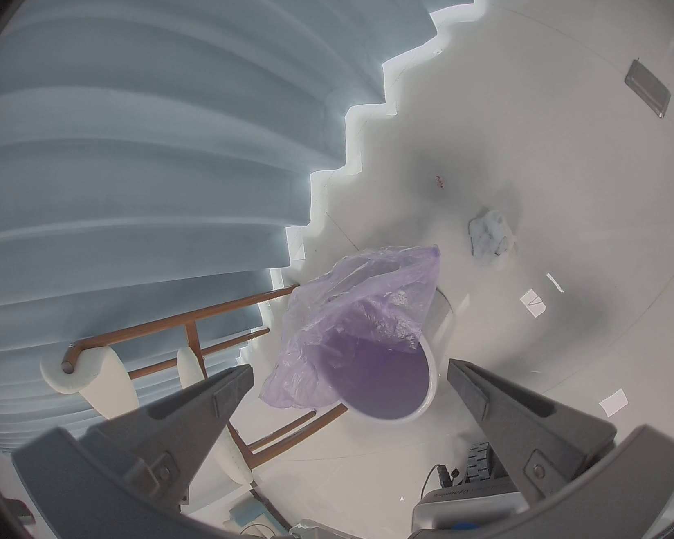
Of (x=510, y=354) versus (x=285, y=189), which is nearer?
(x=510, y=354)

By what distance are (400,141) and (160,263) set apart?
0.664 m

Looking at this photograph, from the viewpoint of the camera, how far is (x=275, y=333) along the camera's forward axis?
91.2cm

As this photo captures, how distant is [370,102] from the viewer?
1.513 ft

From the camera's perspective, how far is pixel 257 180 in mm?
491

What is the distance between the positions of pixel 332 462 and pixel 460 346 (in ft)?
2.420

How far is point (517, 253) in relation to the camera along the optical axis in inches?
13.16

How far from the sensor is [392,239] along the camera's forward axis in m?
0.504

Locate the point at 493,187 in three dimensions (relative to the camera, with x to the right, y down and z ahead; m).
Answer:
(0.314, -0.167, 0.348)

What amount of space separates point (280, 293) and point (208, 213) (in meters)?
0.368

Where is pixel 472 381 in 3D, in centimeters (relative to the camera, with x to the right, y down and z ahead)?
(5.7, 4.8, 7.4)

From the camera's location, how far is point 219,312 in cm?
56.9

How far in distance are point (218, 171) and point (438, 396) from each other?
0.734 meters

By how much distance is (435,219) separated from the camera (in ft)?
1.428

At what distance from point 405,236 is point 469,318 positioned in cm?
23.9

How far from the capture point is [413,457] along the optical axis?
1.550 ft

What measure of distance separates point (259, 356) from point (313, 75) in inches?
45.40

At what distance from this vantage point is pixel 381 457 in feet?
1.764

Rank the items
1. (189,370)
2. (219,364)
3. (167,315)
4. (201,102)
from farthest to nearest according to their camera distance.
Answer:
(219,364), (167,315), (189,370), (201,102)

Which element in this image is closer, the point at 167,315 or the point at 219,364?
the point at 167,315

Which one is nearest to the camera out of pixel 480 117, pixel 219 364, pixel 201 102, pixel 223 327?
pixel 201 102

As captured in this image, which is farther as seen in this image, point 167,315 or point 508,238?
point 167,315

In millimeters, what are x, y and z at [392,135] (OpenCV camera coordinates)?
(133, -334, 464)
